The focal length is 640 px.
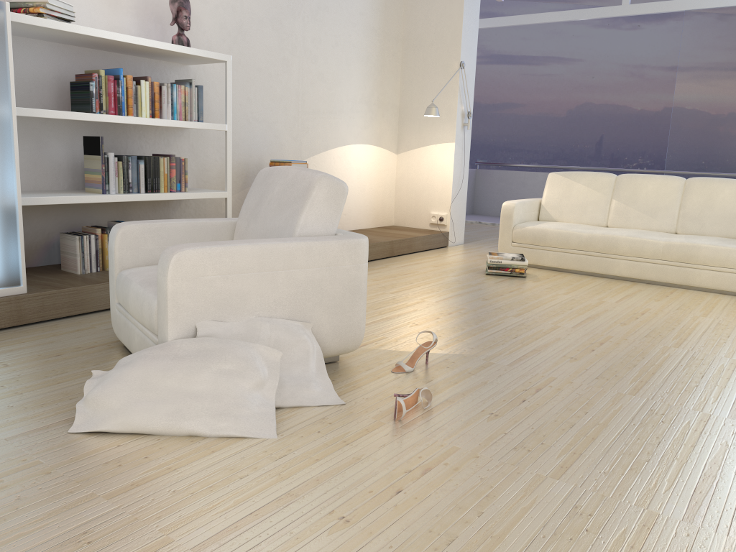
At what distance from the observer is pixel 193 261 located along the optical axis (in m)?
2.30

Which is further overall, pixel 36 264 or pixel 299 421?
pixel 36 264

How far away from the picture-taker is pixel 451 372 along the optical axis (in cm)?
280

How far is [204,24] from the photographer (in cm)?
471

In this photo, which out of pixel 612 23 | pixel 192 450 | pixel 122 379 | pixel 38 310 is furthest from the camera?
pixel 612 23

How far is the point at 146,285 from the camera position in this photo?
256cm

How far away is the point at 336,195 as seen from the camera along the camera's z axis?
9.01 ft

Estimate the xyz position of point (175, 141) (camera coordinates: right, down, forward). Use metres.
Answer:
(-1.40, -0.98, 4.65)

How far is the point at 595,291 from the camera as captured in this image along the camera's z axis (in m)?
4.73

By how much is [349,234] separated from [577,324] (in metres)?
1.68

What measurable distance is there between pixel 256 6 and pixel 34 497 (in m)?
4.37

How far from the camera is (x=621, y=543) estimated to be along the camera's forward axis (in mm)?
1590

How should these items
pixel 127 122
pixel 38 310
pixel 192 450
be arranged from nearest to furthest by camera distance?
pixel 192 450 → pixel 38 310 → pixel 127 122

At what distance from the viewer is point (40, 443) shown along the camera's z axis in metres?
1.99

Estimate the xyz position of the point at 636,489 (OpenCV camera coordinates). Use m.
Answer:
(0.78, 0.62, 1.86)

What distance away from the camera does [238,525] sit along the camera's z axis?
1599 millimetres

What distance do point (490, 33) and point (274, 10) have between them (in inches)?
329

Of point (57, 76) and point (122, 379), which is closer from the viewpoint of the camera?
point (122, 379)

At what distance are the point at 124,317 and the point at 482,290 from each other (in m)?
2.60

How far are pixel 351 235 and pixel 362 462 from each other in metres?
1.11

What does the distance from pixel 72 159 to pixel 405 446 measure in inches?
122

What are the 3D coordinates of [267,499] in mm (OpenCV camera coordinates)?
(-271, 603, 1723)

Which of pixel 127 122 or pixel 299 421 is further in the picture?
pixel 127 122
